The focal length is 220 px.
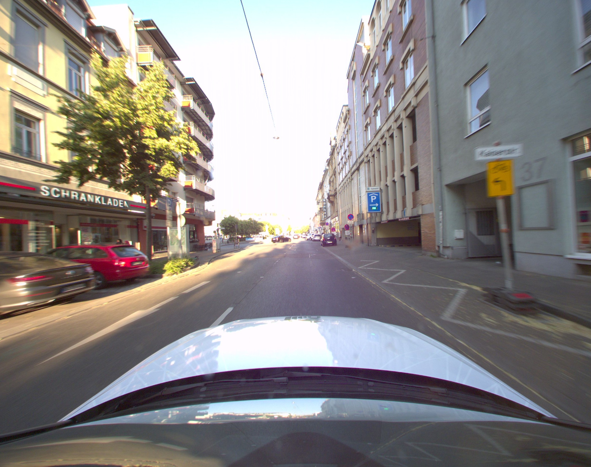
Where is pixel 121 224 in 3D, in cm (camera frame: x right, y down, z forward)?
(-1235, -53, 1532)

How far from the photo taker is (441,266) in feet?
27.1

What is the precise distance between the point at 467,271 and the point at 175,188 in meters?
23.5

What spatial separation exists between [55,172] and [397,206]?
19346 millimetres

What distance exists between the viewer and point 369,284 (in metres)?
6.78

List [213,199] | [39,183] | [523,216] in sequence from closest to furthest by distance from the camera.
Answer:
[523,216], [39,183], [213,199]

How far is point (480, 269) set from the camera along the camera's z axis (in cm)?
698

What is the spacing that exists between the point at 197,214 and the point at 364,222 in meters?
17.5

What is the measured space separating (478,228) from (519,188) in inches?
146

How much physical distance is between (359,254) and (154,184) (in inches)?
511

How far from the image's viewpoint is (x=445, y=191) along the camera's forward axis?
9585 millimetres

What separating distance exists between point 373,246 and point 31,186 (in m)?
21.5

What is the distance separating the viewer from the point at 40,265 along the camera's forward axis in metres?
5.10

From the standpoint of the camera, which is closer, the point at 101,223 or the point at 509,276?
the point at 509,276

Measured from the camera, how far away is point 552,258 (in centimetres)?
557

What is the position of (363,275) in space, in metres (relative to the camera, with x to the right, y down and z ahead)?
(2.38, 1.59, 8.21)

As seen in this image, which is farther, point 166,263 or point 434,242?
point 434,242

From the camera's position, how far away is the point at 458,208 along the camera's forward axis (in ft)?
31.3

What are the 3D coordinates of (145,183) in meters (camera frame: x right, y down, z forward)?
(-7.59, -2.37, 10.89)

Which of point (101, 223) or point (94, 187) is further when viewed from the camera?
point (101, 223)

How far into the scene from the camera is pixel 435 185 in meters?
10.2

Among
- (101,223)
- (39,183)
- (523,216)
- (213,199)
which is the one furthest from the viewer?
(213,199)

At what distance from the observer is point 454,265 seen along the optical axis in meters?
8.03
